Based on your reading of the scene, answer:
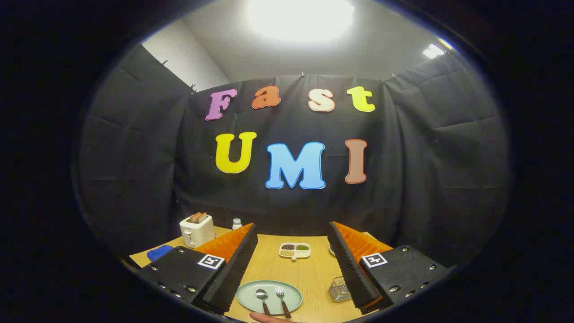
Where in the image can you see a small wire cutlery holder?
(339, 289)

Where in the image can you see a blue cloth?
(159, 252)

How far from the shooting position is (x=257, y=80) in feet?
3.222

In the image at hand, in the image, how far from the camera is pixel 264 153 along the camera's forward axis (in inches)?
34.76

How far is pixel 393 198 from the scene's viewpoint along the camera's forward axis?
29.80 inches

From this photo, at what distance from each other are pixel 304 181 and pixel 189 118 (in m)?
1.148

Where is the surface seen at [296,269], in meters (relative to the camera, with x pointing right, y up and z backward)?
(0.026, -0.490, -0.473)

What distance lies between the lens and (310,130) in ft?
2.845

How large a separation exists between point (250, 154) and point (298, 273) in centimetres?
78.7

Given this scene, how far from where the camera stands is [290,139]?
0.874 m

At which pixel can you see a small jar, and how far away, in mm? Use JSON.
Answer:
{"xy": [236, 223], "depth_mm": 622}

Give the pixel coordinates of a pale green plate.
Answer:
(251,291)

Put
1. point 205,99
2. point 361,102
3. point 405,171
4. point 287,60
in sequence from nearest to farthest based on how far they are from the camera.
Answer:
1. point 405,171
2. point 361,102
3. point 205,99
4. point 287,60

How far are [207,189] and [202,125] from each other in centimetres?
57.3

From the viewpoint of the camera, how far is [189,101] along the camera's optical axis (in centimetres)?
104.1

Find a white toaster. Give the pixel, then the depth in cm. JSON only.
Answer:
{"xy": [197, 229], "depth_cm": 51.8}

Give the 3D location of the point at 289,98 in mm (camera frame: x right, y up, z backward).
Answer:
(-10, 542, -915)

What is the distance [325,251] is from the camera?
617 mm

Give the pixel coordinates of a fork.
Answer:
[280, 295]

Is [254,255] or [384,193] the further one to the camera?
[384,193]

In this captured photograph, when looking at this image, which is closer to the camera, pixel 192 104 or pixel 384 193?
pixel 384 193

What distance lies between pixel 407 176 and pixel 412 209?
0.249 meters

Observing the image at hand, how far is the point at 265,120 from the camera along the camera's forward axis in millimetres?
911
